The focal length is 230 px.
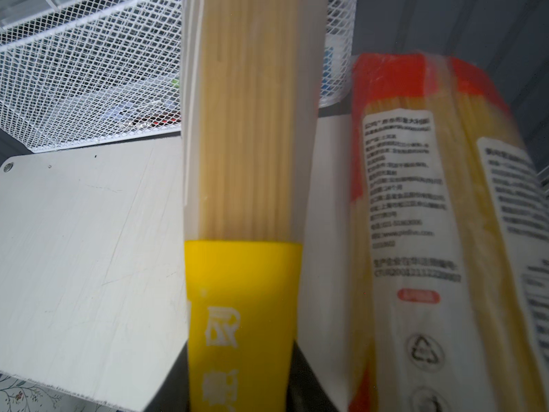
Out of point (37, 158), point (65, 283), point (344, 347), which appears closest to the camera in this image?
point (344, 347)

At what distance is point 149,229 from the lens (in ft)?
0.569

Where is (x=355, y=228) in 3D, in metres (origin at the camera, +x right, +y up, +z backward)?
(0.043, -0.011, -0.134)

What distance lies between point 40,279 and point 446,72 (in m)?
0.320

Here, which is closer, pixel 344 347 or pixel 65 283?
pixel 344 347

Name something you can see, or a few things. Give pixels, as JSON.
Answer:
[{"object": "yellow PASTATIME bag", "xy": [245, 179]}, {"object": "red-clear bag", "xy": [423, 214]}]

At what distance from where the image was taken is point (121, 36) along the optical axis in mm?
149

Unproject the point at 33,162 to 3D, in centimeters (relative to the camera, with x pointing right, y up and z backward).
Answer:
(-29.6, 5.0, -24.2)

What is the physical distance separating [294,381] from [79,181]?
0.863 feet

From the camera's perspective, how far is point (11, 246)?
7.40 inches

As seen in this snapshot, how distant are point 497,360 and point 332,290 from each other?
0.205ft

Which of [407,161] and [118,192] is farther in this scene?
[118,192]

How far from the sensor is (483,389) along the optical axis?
85mm

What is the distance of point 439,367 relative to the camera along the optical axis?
3.48 inches

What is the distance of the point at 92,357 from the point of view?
13.5cm

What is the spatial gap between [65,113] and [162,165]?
0.119 meters

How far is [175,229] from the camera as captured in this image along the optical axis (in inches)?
6.67

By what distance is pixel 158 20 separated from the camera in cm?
14.2
